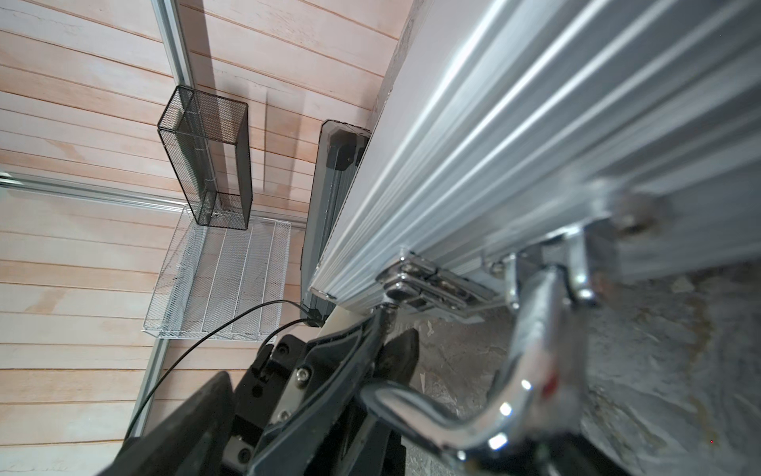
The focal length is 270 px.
Question: How far apart are the fingertips and the chrome latch at (425, 284) in m? Digits only.
Answer: 0.041

